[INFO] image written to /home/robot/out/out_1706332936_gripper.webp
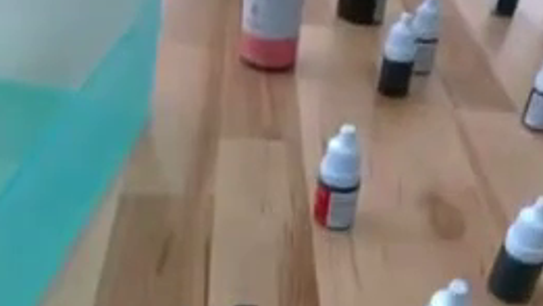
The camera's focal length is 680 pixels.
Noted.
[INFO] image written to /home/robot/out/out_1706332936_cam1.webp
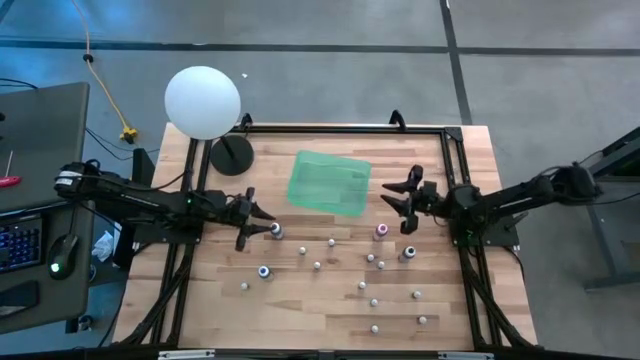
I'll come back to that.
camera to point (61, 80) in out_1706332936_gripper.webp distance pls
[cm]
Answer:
37.6 cm.
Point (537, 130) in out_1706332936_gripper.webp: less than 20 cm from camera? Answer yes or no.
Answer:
No.
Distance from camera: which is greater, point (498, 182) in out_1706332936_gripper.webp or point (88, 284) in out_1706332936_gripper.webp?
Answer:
Point (498, 182) in out_1706332936_gripper.webp.
